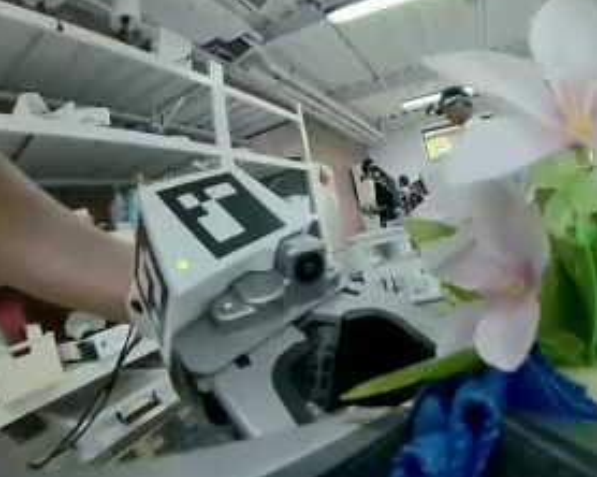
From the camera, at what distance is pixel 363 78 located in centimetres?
422.4

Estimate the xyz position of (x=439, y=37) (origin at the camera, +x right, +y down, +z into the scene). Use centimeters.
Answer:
(141.7, -237.4, 318.8)

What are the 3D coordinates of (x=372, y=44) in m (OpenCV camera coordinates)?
(0.673, -2.203, 3.363)

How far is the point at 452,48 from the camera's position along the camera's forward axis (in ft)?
11.249

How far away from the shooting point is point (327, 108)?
4305 millimetres

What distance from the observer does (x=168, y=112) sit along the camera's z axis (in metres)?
2.270

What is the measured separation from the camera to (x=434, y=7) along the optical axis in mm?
2650

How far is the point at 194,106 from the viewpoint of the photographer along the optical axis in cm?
224.8

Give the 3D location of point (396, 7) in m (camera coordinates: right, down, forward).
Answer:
(0.742, -2.242, 2.702)

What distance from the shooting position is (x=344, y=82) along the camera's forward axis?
4330mm

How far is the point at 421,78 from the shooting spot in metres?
3.962

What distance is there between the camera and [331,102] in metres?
4.176
